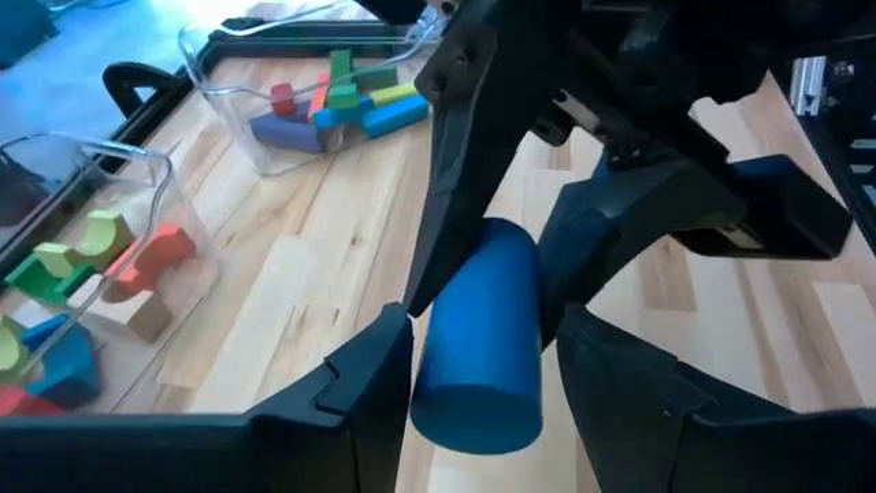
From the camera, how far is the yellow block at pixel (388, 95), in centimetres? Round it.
Roughly 50 cm from the viewpoint.
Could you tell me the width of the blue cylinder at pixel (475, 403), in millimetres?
Best guess: 28 mm.
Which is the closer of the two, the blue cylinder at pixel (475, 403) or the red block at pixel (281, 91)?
Looks like the blue cylinder.
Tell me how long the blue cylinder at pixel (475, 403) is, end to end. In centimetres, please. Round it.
5 cm.
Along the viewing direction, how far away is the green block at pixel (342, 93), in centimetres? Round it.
Maybe 47 cm.
